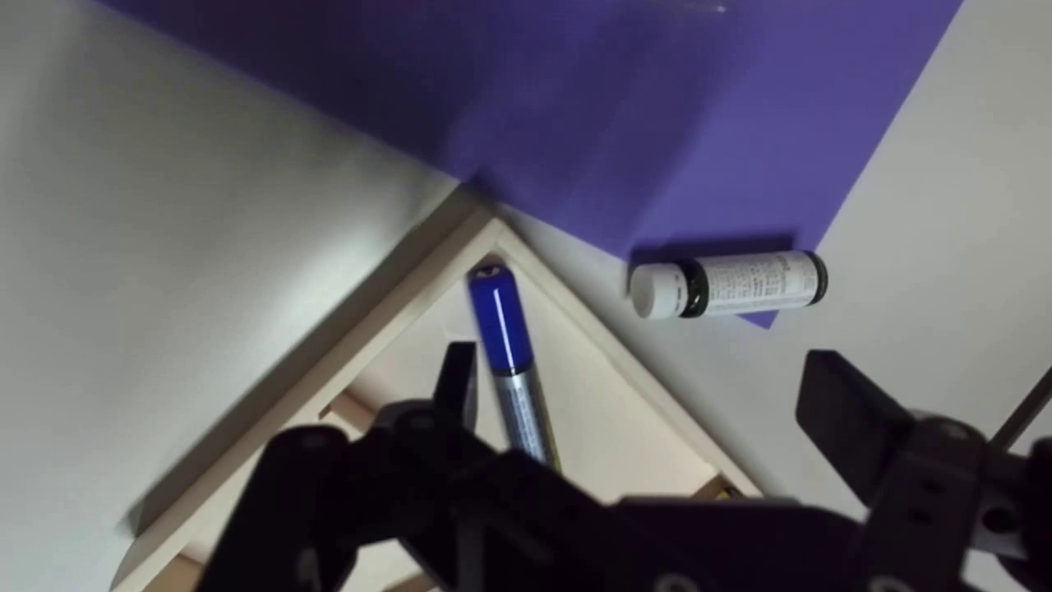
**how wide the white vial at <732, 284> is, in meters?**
roughly 0.024 meters

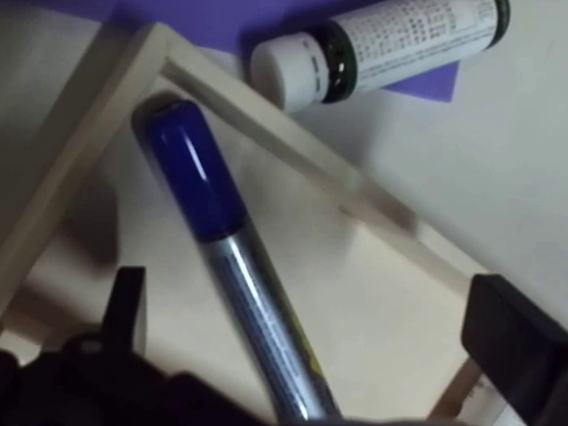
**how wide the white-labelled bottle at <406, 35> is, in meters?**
roughly 0.023 meters

